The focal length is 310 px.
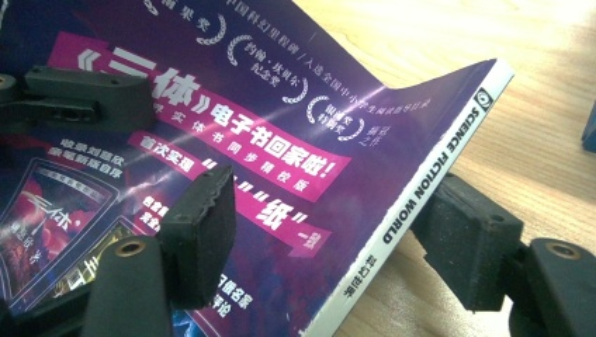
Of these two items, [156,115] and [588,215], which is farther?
[156,115]

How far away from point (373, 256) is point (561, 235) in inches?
3.48

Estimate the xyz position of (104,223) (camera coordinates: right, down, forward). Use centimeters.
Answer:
(-7.7, 2.2, 12.1)

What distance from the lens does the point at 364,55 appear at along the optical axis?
0.182 metres

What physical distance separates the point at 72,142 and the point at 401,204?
14.7 cm

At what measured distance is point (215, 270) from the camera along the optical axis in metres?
0.072

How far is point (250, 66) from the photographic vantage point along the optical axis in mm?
145

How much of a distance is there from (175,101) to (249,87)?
3.6 centimetres

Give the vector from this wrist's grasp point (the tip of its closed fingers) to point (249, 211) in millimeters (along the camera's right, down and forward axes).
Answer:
(-27, 10, 4)

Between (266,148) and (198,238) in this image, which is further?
(266,148)

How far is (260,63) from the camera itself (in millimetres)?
145

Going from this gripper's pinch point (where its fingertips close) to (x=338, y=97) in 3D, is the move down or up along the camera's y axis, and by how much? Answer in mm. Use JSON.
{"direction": "up", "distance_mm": 40}

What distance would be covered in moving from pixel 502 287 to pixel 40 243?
0.158 m

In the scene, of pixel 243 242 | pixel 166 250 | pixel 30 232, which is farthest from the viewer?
pixel 30 232

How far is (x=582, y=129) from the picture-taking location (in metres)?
0.127

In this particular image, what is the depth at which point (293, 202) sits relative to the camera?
11.3cm

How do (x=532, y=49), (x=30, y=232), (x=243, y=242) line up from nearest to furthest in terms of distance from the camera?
(x=243, y=242)
(x=30, y=232)
(x=532, y=49)

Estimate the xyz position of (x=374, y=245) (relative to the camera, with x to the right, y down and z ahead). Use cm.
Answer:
(1.7, 1.7, 6.7)

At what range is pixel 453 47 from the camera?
0.169m

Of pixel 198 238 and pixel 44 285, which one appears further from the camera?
pixel 44 285

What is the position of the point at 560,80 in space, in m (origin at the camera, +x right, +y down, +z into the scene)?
(0.123, -0.041, 0.142)

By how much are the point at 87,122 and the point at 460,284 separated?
13.5cm

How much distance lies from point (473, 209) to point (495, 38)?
0.142 m

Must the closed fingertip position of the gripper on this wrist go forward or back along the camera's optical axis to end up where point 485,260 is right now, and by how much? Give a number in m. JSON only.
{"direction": "back", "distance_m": 0.046}

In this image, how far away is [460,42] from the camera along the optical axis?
0.555 ft

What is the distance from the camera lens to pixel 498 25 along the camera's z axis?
0.555 ft

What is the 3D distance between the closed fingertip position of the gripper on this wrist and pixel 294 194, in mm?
12
